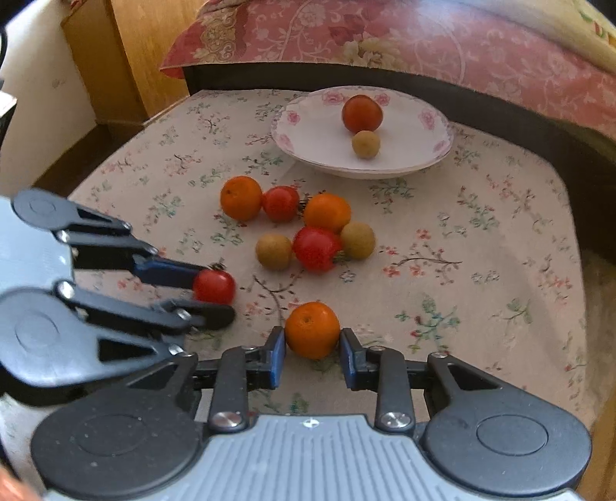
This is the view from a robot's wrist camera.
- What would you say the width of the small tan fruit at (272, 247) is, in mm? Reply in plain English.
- My estimate is 26 mm.
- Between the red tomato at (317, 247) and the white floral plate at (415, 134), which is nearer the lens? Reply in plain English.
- The red tomato is nearer the lens.
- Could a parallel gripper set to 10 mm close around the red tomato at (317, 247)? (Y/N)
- N
